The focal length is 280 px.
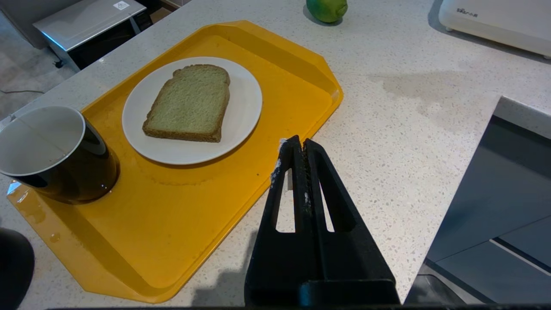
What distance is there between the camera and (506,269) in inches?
30.37

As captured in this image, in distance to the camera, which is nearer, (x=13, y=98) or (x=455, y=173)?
(x=455, y=173)

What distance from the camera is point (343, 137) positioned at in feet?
1.31

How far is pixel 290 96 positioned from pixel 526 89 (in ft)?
1.24

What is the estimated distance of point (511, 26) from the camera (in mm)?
457

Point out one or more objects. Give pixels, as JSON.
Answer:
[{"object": "mug", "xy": [56, 155]}]

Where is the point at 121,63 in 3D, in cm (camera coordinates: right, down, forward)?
(-26.9, -16.2, 48.7)

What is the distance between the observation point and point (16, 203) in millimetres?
322

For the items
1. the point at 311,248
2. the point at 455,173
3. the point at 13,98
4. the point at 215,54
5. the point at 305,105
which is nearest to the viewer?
the point at 311,248

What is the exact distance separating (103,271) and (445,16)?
63.3 cm

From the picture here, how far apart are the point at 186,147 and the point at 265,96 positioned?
0.15 meters

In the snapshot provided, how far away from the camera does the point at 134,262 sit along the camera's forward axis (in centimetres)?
31.3

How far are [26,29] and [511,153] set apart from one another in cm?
211.9

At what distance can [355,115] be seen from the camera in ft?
1.39

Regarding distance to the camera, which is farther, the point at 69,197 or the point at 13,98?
the point at 13,98

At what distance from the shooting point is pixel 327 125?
412mm

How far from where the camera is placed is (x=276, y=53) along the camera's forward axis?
1.547 ft

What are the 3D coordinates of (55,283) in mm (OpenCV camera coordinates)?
(-241, 139, 304)
